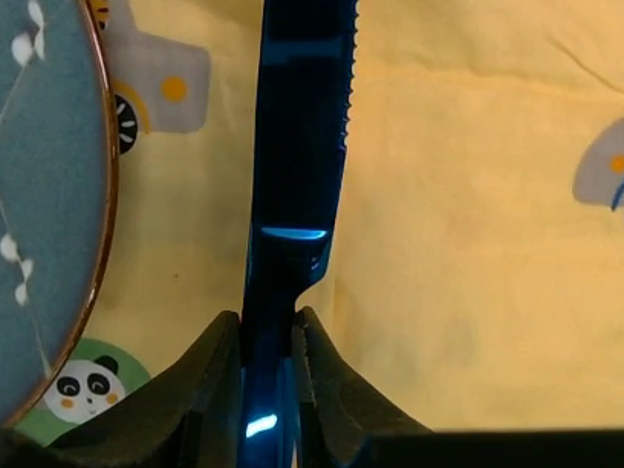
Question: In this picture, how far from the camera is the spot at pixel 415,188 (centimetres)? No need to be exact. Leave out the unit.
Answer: 17

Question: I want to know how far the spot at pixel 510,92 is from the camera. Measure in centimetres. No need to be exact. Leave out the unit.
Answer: 16

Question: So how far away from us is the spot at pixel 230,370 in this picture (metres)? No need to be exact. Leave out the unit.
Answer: 0.11

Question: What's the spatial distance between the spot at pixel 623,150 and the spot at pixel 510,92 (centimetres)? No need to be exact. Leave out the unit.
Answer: 3

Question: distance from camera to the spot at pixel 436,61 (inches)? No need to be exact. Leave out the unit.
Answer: 6

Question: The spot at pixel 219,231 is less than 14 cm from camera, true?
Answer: no

